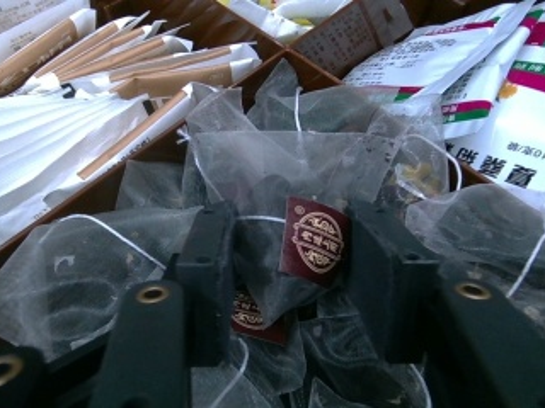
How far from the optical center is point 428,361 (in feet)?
0.221

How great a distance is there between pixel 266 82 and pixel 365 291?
81 mm

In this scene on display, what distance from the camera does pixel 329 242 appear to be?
0.275 ft

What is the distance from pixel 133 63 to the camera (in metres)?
0.143

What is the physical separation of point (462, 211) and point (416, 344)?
0.046 meters

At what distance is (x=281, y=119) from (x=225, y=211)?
0.041 metres

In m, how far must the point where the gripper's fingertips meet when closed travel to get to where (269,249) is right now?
0.029

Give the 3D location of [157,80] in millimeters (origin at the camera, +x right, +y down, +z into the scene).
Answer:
(-39, -42, 124)

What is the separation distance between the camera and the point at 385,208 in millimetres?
88

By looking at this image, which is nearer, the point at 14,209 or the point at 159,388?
the point at 159,388

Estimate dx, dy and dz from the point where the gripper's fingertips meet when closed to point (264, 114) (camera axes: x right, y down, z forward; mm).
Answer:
(-7, -35, 5)

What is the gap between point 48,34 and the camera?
0.502ft

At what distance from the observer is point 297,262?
81mm

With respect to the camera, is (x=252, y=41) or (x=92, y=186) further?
(x=252, y=41)

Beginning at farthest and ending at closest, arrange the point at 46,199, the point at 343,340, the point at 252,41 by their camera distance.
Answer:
the point at 252,41, the point at 46,199, the point at 343,340

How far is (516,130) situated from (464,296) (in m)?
0.095

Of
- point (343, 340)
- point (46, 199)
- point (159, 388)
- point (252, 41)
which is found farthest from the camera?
point (252, 41)

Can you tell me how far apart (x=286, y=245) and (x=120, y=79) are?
0.288 ft

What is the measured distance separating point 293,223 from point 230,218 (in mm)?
15

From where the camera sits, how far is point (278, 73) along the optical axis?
129mm

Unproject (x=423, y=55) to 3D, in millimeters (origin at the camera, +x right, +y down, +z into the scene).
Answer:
(62, -61, 153)

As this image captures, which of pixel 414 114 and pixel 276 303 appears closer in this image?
pixel 276 303

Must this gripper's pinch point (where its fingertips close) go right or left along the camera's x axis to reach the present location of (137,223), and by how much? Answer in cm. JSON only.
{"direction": "left", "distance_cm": 4.2}

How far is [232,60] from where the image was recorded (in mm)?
128

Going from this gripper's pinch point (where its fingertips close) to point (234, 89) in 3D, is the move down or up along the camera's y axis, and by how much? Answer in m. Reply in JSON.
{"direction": "up", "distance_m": 0.043}

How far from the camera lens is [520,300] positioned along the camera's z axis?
9.2 cm

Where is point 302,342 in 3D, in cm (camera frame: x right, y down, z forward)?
(0.6, 3.0, 8.1)
